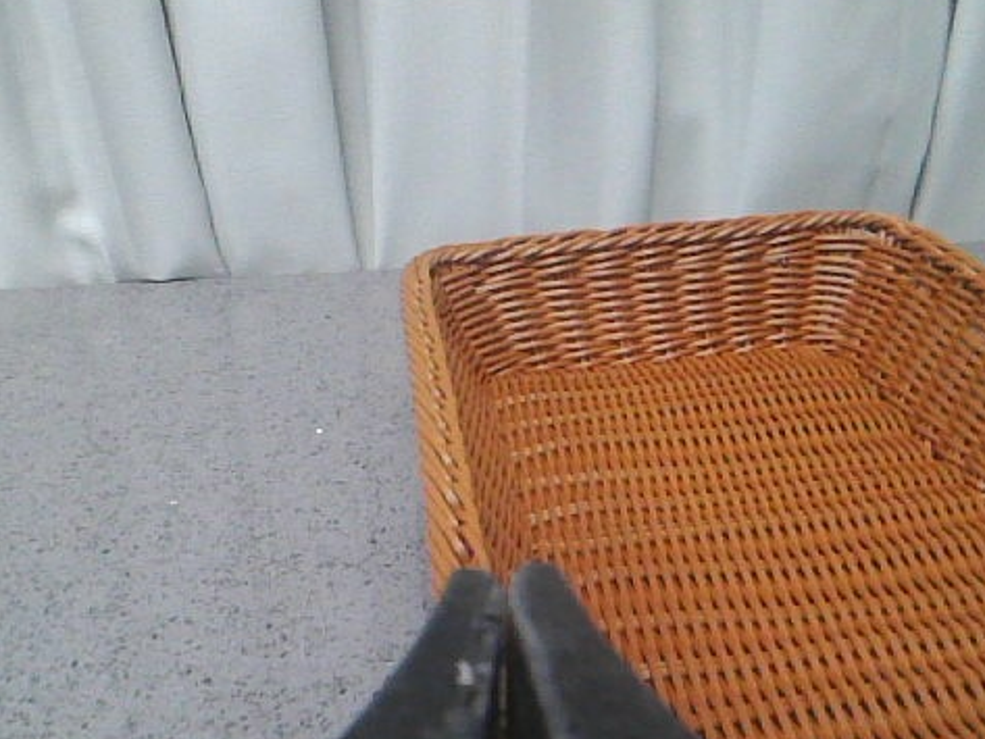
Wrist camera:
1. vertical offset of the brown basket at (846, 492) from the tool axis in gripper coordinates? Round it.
10 centimetres down.
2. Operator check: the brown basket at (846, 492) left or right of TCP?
Right.
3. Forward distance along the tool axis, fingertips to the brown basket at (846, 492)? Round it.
Around 25 centimetres.
